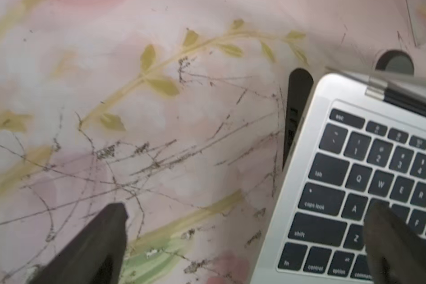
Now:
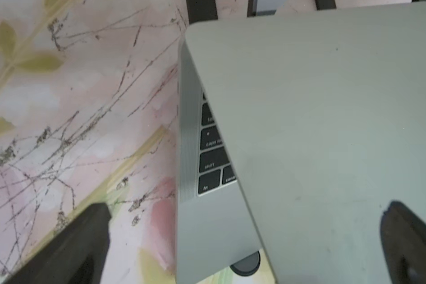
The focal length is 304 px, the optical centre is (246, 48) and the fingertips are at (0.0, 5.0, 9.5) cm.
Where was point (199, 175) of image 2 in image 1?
[285, 242]
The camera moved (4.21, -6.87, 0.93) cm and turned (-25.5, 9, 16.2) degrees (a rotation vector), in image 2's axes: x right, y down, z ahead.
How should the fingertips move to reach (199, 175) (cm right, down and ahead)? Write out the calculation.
In image 1: (285, 242)
Lens distortion: small
Corrected for the turn = (285, 242) rotated by (25.5, -9, -16.2) degrees = (262, 77)
Shift in y = 77 - 175 = -98 px
Pixels from centre = 77 - 48 = 29 px
Depth = (focal length * move down - pixels from centre * move ahead) / shift = (304 * (-6.87) - 29 * 0.93) / (-98) = (-2088.48 - 26.97) / (-98) = -2115.45 / (-98) = 21.6 cm
Right of the camera ~ -3.3 cm
Down from the camera ~ 8.5 cm
Offset = (right, down, depth) - fingertips = (-3.3, 8.5, 21.6) - (0.0, 5.0, 9.5) = (-3.3, 3.5, 12.1) cm
Between the fingers? no
